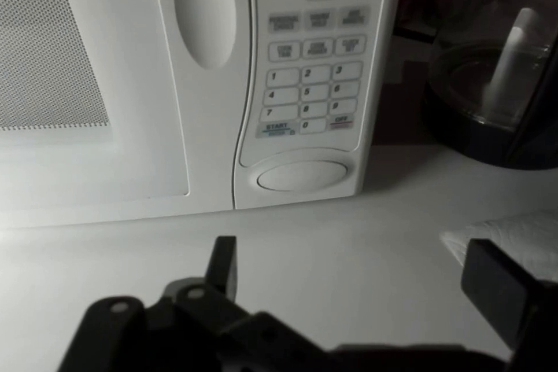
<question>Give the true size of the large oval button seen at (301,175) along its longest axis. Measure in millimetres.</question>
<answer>65</answer>
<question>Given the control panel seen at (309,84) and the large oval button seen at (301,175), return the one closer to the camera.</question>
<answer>control panel</answer>
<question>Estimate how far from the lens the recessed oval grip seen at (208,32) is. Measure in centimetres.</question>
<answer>22.0</answer>
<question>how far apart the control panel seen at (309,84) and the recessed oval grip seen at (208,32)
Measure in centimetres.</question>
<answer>6.6</answer>
